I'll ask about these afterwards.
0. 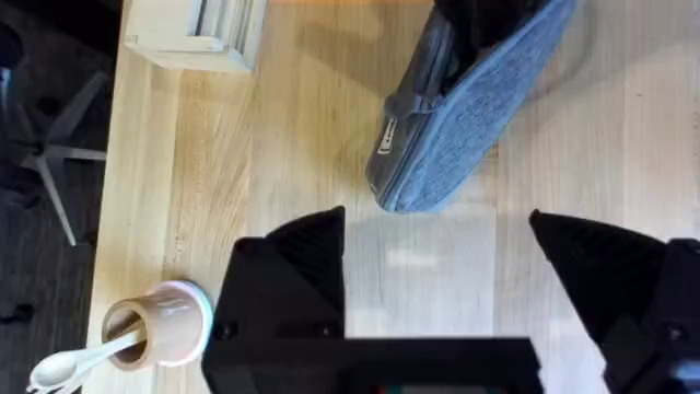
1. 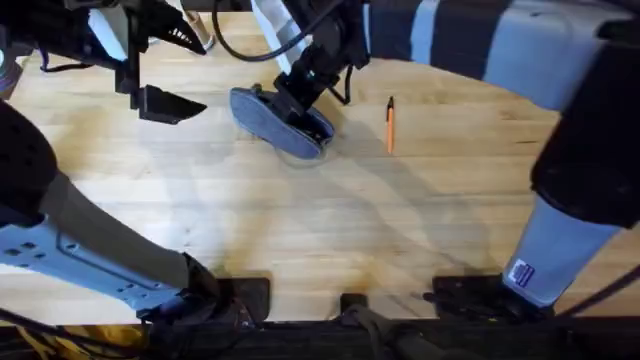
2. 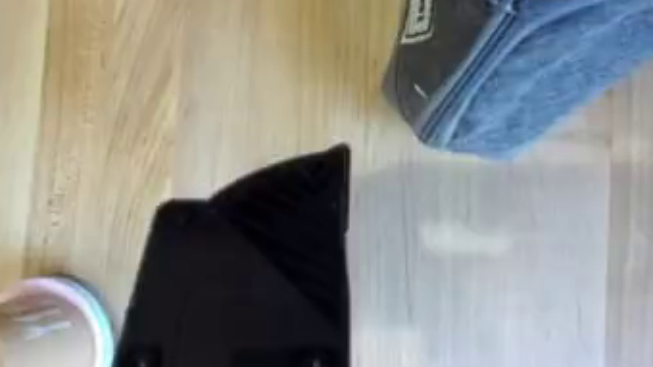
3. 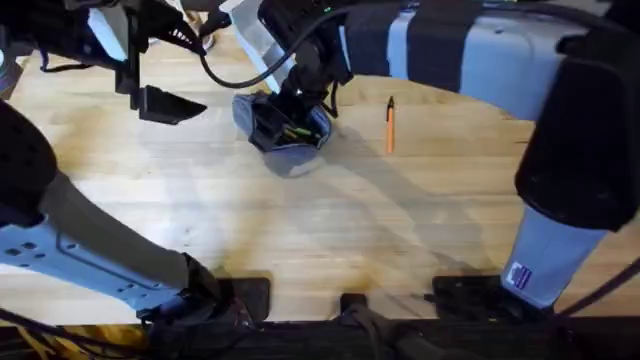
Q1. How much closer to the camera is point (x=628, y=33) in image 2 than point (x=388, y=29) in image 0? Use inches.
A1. 3.9 inches

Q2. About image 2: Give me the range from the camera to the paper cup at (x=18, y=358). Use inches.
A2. 13.8 inches

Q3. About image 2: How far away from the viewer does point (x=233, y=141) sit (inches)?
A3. 15.3 inches

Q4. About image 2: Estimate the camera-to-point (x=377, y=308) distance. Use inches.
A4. 14.1 inches

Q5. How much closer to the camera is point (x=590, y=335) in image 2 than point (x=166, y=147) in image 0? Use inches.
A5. 4.1 inches

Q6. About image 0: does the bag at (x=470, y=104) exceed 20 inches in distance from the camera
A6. no

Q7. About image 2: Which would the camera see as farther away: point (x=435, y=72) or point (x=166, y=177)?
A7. point (x=166, y=177)

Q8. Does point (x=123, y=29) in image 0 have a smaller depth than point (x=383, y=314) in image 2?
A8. no

